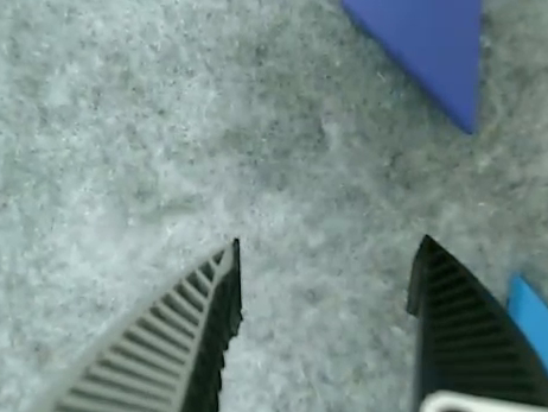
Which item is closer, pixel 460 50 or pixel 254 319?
pixel 460 50

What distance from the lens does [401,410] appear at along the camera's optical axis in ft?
0.53

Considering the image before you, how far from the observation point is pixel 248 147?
0.14 meters

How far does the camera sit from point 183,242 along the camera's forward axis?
0.15 metres

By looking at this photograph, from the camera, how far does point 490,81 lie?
139 mm

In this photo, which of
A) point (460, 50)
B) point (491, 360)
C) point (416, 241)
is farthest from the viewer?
point (416, 241)

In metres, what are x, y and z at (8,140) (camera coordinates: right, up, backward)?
(-0.071, 0.018, -0.148)

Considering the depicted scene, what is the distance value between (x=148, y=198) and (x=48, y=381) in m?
0.07

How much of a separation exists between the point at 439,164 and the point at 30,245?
11.6 cm

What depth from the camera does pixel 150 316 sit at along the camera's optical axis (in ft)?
0.34

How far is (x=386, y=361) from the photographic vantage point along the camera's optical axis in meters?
0.16

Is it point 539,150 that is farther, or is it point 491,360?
point 539,150

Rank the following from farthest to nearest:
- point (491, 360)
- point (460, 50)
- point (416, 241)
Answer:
point (416, 241) → point (460, 50) → point (491, 360)

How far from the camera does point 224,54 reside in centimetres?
14.0

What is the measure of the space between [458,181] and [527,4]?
0.05m

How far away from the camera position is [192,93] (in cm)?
14.3

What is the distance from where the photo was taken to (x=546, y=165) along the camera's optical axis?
0.469 feet

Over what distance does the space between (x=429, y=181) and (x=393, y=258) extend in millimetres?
24

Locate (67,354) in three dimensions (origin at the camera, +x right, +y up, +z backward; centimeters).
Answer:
(-6.0, -4.3, -16.3)

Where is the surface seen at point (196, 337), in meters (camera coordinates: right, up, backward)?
(-0.014, -0.023, -0.098)

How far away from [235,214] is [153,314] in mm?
51

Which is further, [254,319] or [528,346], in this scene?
[254,319]

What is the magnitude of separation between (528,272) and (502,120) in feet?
0.14
